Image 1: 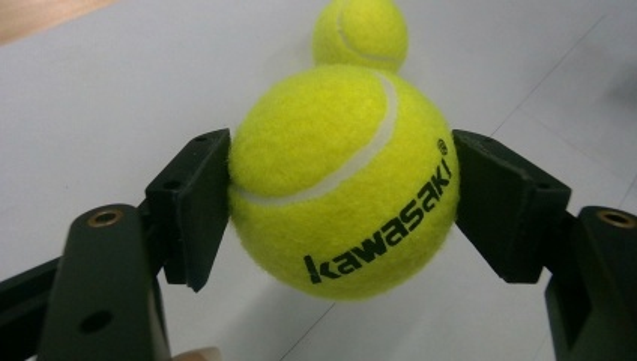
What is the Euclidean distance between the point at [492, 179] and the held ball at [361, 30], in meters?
Roughly 0.142 m.
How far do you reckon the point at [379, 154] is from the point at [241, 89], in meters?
Roughly 0.186 m.
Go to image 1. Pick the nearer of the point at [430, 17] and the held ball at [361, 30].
The held ball at [361, 30].
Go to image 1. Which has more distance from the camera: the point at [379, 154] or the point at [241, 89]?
The point at [241, 89].
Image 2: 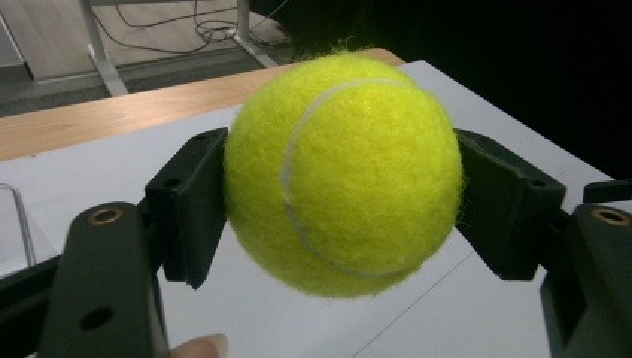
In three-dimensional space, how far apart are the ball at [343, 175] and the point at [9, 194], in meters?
Roughly 0.213 m.
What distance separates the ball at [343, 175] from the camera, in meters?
Roughly 0.079 m.
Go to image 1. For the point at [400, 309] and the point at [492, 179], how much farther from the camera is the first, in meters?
Roughly 0.086 m.
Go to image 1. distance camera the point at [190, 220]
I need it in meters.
Roughly 0.078 m.
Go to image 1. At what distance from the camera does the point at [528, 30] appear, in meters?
Roughly 0.308 m.
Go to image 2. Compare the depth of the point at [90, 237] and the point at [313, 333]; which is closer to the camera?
The point at [90, 237].
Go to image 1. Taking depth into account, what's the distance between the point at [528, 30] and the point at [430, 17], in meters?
Roughly 0.096 m.
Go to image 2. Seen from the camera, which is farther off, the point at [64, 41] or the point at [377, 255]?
The point at [64, 41].
